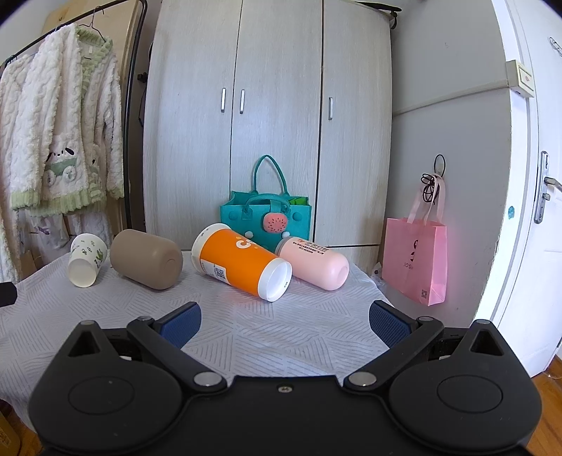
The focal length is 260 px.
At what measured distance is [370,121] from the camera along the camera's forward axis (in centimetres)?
100.5

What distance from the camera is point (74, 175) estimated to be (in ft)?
1.849

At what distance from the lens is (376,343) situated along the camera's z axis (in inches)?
10.57

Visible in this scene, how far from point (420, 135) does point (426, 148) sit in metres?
0.073

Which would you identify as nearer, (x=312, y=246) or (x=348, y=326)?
(x=348, y=326)

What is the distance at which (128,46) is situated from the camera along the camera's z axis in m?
0.761

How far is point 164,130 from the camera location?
85.0 cm

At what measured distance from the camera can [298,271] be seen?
394 millimetres

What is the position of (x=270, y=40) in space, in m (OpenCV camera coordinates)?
(-0.057, -0.821, 0.811)

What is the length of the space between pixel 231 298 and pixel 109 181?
79.8 centimetres

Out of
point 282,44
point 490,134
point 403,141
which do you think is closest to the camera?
point 490,134

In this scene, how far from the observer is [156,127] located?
2.753 ft

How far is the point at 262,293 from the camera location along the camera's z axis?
1.082 ft

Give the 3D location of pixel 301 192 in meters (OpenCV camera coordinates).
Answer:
(0.069, -0.211, 1.043)

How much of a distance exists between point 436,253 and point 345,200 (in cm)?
49.1

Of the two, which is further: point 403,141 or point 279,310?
point 403,141

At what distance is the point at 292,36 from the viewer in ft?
2.691

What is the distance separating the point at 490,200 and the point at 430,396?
2.469 ft

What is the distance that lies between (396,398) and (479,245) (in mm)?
766

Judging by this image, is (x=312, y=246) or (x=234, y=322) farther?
(x=312, y=246)

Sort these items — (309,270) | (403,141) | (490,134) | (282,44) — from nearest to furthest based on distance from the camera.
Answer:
(309,270), (490,134), (282,44), (403,141)

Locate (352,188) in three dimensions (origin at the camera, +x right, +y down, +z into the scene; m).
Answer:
(0.292, -0.241, 1.086)

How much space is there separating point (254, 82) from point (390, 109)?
61.4cm
